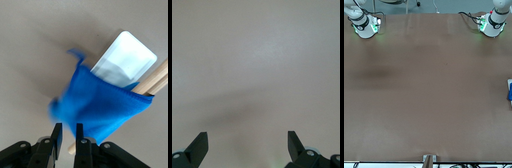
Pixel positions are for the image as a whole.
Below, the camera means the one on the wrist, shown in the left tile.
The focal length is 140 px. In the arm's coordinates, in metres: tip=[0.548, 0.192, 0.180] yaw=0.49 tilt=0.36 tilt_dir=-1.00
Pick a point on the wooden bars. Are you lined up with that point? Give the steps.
Wooden bars: at (165, 69)
Spot straight below the gripper: (70, 78)
Error right in the image ≈ 0.134 m
Error up in the image ≈ 0.064 m
Image right, in the arm's axes = (cos(yaw), sin(yaw)) = (cos(0.49), sin(0.49)) = (0.882, 0.471)
Image up, in the arm's axes = (-sin(yaw), cos(yaw)) = (-0.471, 0.882)
Move = error right × image right + error up × image up = 0.134 × (0.882, 0.471) + 0.064 × (-0.471, 0.882) = (0.088, 0.120) m
Goal = tip + move = (0.548, 0.192) + (0.088, 0.120) = (0.636, 0.312) m
Distance to move = √(0.088² + 0.120²) = 0.149 m
Lined up (within 0.02 m)? 0.149 ≥ 0.02, so no
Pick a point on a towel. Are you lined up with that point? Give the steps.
Towel: at (104, 108)
Spot straight below the gripper: (70, 78)
Error right in the image ≈ 0.063 m
Error up in the image ≈ -0.018 m
Image right, in the arm's axes = (cos(yaw), sin(yaw)) = (cos(0.49), sin(0.49)) = (0.882, 0.471)
Image up, in the arm's axes = (-sin(yaw), cos(yaw)) = (-0.471, 0.882)
Move = error right × image right + error up × image up = 0.063 × (0.882, 0.471) + (-0.018) × (-0.471, 0.882) = (0.064, 0.014) m
Goal = tip + move = (0.548, 0.192) + (0.064, 0.014) = (0.612, 0.206) m
Distance to move = √(0.064² + 0.014²) = 0.066 m
Lined up (within 0.02 m)? 0.066 ≥ 0.02, so no
